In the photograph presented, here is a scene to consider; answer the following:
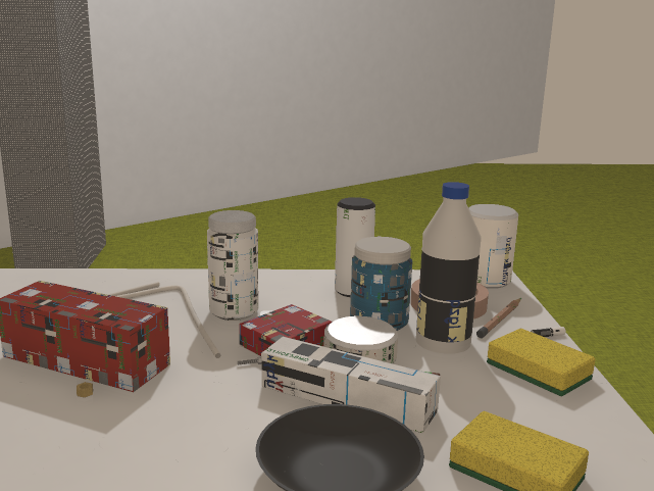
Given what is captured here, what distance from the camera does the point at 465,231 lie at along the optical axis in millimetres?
818

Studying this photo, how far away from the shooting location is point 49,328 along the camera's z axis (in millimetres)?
771

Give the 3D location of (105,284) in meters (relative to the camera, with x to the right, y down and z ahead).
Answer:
(-0.324, 0.057, 1.036)

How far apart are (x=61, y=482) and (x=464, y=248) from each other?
481 mm

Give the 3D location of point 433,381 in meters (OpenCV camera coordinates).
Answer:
(0.104, 0.133, 0.710)

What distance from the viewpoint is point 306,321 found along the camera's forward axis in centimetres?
86.3

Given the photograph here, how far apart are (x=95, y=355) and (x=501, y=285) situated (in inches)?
23.16

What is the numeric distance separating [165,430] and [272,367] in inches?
5.13

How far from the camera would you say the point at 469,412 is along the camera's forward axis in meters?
0.734

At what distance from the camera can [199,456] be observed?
0.647 metres

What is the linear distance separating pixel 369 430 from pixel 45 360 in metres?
0.376

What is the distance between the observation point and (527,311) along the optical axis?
983 millimetres

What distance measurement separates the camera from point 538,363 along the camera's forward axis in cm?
78.4

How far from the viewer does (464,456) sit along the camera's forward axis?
632 millimetres

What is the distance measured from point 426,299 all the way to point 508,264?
9.97 inches

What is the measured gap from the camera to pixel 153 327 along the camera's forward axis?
2.515ft

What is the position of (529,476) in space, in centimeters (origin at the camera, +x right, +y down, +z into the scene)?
(16.6, 19.0, 59.8)

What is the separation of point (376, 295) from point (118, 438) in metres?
0.356
